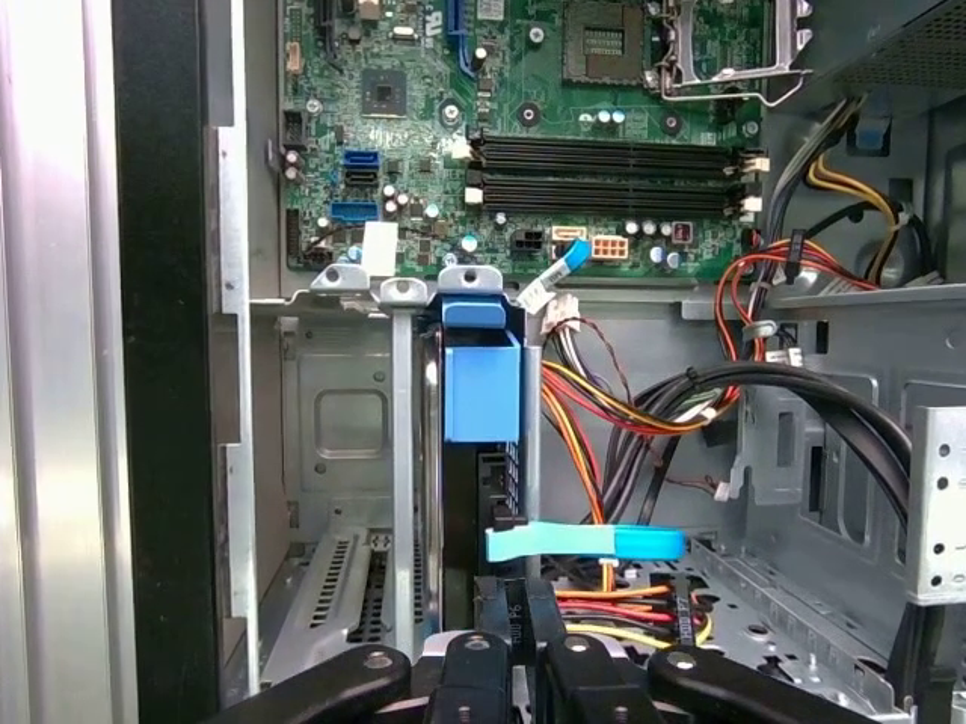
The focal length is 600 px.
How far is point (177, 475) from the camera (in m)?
0.140
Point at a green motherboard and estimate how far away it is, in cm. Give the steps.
Pixel: (504, 128)
Endpoints: (281, 136), (756, 142)
Span in the image = √((756 - 281)² + (142 - 136)²) = 475 px
Real span ≈ 24.4 cm
Distance from the camera = focal length × real span / span in the image = 600 × 24.4 / 475 = 30.8 cm
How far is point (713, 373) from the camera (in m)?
0.271
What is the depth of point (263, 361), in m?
0.270
